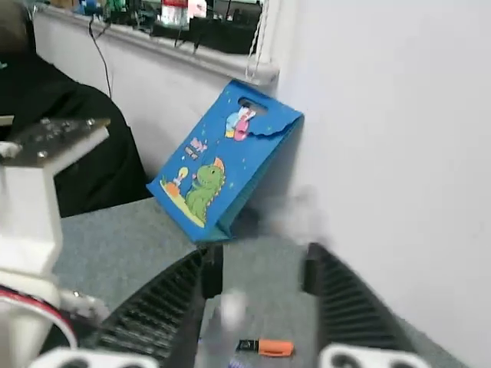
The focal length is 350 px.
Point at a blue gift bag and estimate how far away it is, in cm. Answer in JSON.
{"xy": [222, 165], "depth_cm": 59.9}
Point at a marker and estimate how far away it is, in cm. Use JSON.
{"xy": [261, 347], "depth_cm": 40.3}
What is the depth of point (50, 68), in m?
1.699
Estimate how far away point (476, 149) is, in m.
0.387
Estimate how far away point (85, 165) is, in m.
0.756
